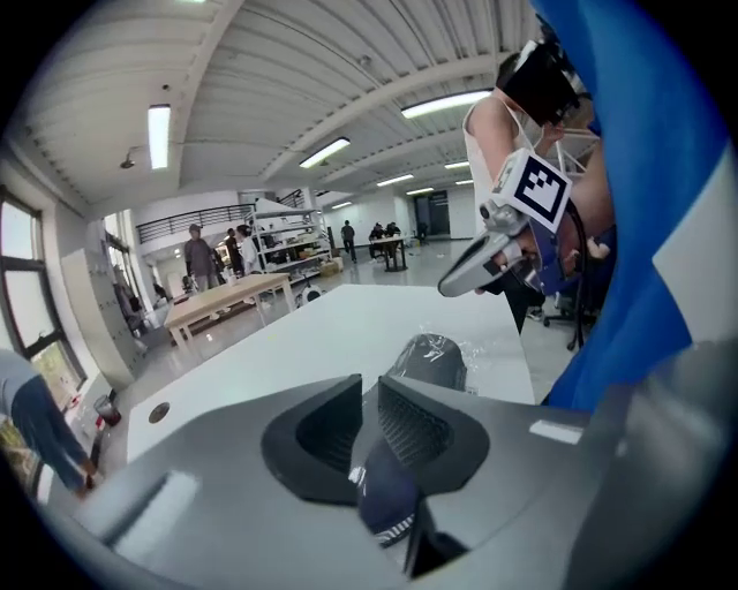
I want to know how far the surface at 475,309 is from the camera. 15 inches
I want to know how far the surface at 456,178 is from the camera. 198 inches
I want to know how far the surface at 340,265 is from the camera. 192 inches
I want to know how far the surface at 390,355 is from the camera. 12 inches
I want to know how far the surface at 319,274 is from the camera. 189 inches
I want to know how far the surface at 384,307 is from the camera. 19 inches
